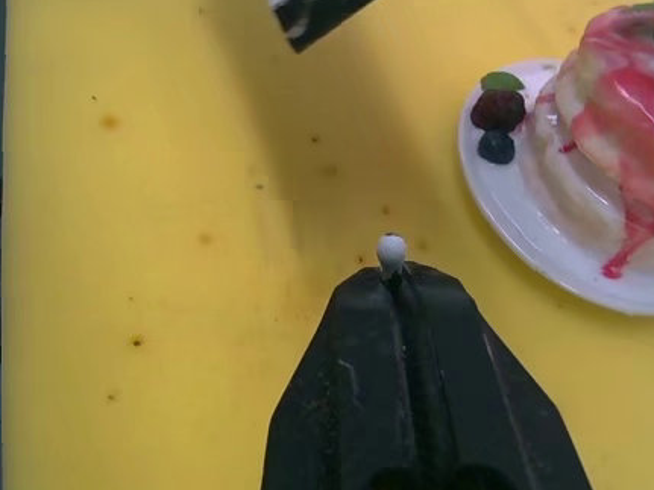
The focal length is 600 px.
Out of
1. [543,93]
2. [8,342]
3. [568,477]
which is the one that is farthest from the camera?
[543,93]

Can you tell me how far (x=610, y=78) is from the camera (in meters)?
0.18

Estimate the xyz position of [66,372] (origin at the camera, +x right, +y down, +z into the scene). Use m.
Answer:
(-0.074, 0.036, 0.171)

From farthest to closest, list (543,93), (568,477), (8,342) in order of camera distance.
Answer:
(543,93) → (8,342) → (568,477)

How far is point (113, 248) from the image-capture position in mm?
191

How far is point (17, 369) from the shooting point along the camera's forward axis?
0.17 metres

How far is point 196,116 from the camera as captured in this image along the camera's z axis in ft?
0.73

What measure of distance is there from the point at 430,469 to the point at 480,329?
20 millimetres

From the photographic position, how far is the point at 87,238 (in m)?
0.19

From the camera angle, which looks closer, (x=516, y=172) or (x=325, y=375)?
(x=325, y=375)

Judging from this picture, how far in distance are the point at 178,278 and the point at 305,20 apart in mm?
98

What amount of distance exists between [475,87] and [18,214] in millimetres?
175

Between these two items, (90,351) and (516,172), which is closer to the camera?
(90,351)

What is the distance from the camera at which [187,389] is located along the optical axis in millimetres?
174

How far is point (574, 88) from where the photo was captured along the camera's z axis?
0.19 m

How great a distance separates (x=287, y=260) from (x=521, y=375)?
133 mm

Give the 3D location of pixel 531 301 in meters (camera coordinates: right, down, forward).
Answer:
(0.074, 0.020, 0.212)

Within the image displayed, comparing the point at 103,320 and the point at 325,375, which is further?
the point at 103,320

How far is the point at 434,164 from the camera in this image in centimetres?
23.5

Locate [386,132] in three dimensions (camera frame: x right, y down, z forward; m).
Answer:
(0.024, -0.045, 0.238)

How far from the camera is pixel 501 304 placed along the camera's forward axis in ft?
0.69

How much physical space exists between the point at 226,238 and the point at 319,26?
94 mm
